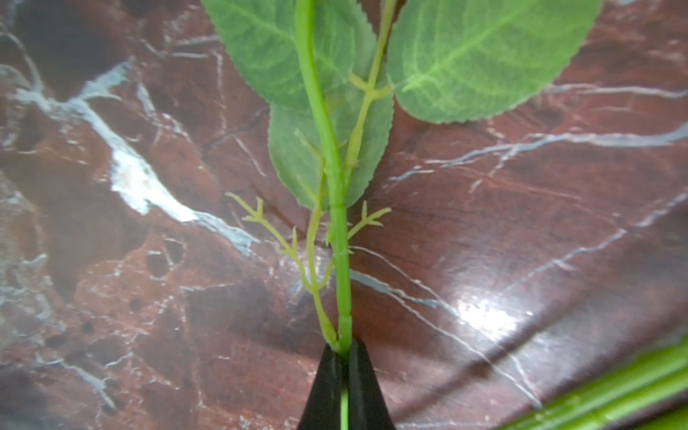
Could you work out the distance between pixel (525, 273) and pixel (421, 278) (cm)?
Answer:
3.3 cm
Distance from camera: which is greater, pixel (201, 59) or pixel (75, 283)?
Answer:
Pixel (75, 283)
I'm checking: pixel (446, 382) further than 4.4 cm from the camera? (yes/no)
Answer:
Yes
Would you say pixel (99, 149) is behind pixel (267, 21), depth-wise, from the camera's view? (yes/no)
Answer:
Yes
In this image, is pixel (421, 278) over 14 cm away from the camera? (yes/no)
Answer:
No
is pixel (525, 273) further away than 4 cm from cam
(yes/no)
Answer:
Yes
Distance between pixel (201, 59) and pixel (267, 21) please
Answer in cm.
Answer:
3.2 cm
